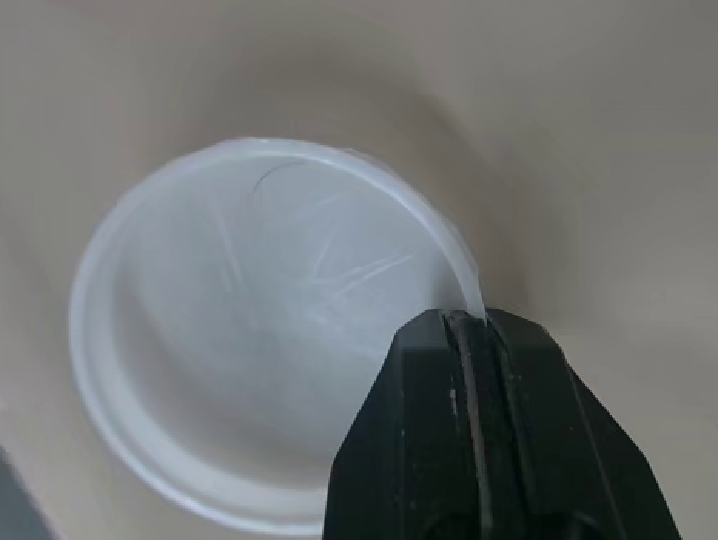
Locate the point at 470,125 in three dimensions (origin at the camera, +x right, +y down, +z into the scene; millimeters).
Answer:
(17, -22, 91)

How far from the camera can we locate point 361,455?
2.55 inches

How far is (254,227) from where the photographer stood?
0.103m

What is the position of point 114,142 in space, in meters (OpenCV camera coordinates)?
(-0.041, -0.022, 0.107)

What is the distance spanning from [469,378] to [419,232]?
31 mm

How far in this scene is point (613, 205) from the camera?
0.294 feet

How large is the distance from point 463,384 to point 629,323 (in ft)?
0.130

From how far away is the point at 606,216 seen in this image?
0.090 m

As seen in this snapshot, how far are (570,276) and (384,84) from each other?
0.137ft

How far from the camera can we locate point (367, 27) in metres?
0.092

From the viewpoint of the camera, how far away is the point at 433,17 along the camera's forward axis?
0.292 feet

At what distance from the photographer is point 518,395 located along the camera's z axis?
0.216 ft

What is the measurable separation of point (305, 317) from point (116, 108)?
0.155ft

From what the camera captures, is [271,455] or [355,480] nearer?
[355,480]

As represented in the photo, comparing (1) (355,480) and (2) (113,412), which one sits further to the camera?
(2) (113,412)

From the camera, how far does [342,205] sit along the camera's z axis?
98 millimetres

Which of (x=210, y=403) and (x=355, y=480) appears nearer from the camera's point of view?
(x=355, y=480)
